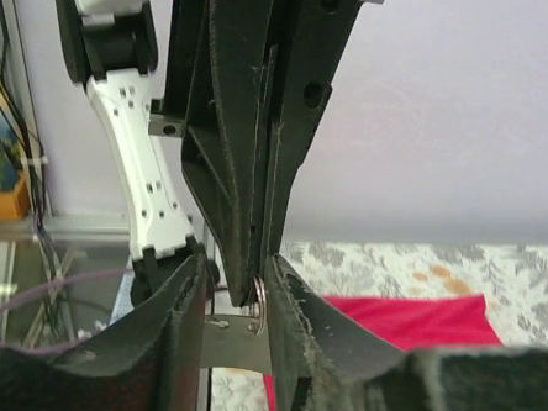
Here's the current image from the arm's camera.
Question: In three-dimensional space, how far apart are the surface at (451, 275) and the surface at (427, 400) (cm)? Format: JSON
Answer: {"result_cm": 76.9}

Question: In three-dimensional space, how far apart are the surface at (489, 145) and the surface at (52, 195) (cm)? Format: JSON
Answer: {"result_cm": 73.5}

Question: In three-dimensional space, how far apart are the surface at (457, 1) and the surface at (535, 215) (cm)? Format: JSON
Answer: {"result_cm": 41.8}

